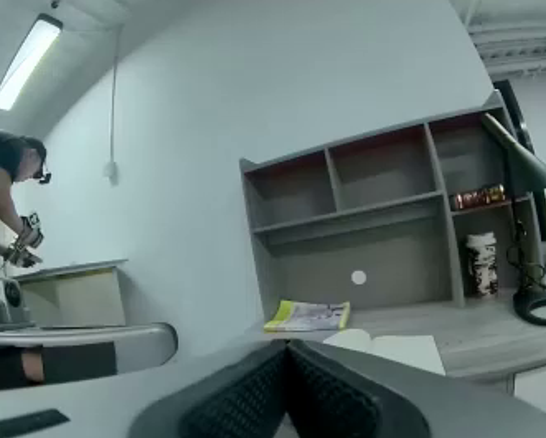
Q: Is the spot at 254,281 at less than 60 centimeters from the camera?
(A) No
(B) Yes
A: (A) No
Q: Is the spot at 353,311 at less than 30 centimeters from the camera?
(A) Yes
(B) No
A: (B) No
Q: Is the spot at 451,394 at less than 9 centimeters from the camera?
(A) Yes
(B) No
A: (A) Yes
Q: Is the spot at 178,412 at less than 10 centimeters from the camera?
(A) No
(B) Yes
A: (B) Yes
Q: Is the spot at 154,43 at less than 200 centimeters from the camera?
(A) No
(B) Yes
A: (B) Yes
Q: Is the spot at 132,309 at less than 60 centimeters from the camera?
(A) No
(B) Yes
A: (A) No
